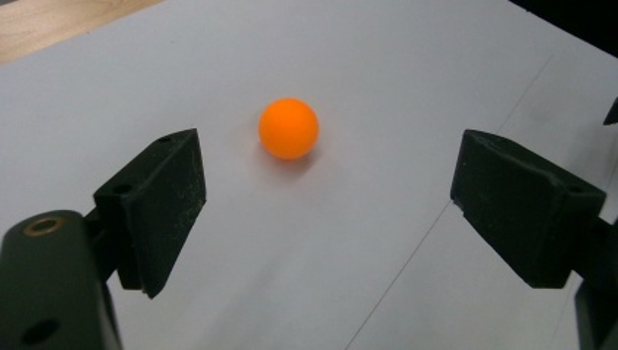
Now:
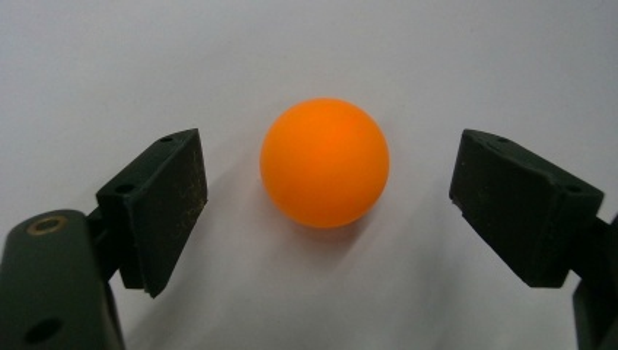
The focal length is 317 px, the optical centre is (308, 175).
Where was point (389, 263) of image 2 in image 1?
[324, 182]
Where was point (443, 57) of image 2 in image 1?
[362, 85]
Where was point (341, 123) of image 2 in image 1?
[295, 108]
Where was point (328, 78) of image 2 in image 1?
[295, 95]
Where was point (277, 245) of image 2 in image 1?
[267, 172]
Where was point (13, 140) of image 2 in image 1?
[134, 122]
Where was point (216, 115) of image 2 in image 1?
[235, 112]
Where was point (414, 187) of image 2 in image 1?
[339, 148]
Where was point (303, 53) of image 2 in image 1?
[282, 82]
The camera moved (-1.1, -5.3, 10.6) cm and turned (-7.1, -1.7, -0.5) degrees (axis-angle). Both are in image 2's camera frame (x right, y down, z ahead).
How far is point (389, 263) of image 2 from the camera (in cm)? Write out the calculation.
In image 1: (324, 182)
Lens distortion: small
Without the rotation = (324, 182) rotated by (7.1, 1.7, 0.5) degrees = (334, 143)
Disparity in y = 143 − 263 = -120 px
Pixels from centre = 143 − 175 = -32 px
Depth = (focal length × move down − pixels from centre × move ahead) / disparity = (317 × (-5.3) − (-32) × 10.6) / (-120) = (-1680.1 − (-339.2)) / (-120) = -1340.9 / (-120) = 11.2 cm
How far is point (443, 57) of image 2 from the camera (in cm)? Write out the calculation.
In image 1: (362, 85)
Lens distortion: small
Without the rotation = (362, 85) rotated by (7.1, 1.7, 0.5) degrees = (375, 41)
Disparity in x = 375 − 443 = -68 px
Pixels from centre = 375 − 308 = 67 px
Depth = (focal length × move right − pixels from centre × move ahead) / disparity = (317 × (-1.1) − 67 × 10.6) / (-68) = (-348.7 − 710.2) / (-68) = -1058.9 / (-68) = 15.6 cm
